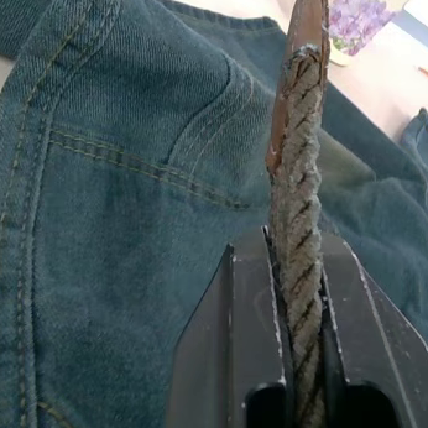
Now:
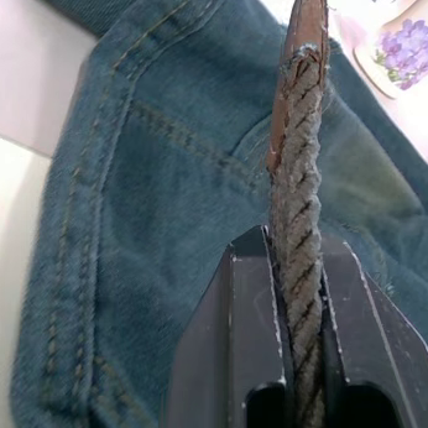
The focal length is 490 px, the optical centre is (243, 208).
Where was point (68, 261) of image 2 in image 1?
[2, 312]
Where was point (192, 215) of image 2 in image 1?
[131, 235]
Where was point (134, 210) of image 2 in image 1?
[68, 243]
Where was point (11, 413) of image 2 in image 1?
out of view
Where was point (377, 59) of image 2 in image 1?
hidden
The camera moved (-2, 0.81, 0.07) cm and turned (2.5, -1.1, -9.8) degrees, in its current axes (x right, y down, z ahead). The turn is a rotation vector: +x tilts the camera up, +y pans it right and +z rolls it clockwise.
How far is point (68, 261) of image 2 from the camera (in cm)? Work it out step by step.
Match in image 1: (2, 312)
Lens distortion: small
Without the rotation = (2, 312) rotated by (-2.5, 1.1, 9.8) degrees = (-4, 291)
Shift in x = -4 - 68 = -72 px
Pixels from centre = -4 - 243 = -247 px
Depth = (focal length · move right - pixels from centre · move ahead) / shift = (490 · (-2) - (-247) · 0.07) / (-72) = (-980 - (-17.29)) / (-72) = -962.71 / (-72) = 13.4 cm
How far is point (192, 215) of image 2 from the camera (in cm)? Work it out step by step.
Match in image 1: (131, 235)
Lens distortion: small
Without the rotation = (131, 235) rotated by (-2.5, 1.1, 9.8) degrees = (136, 238)
Shift in x = 136 - 192 = -56 px
Pixels from centre = 136 - 243 = -107 px
Depth = (focal length · move right - pixels from centre · move ahead) / shift = (490 · (-2) - (-107) · 0.07) / (-56) = (-980 - (-7.49)) / (-56) = -972.51 / (-56) = 17.4 cm
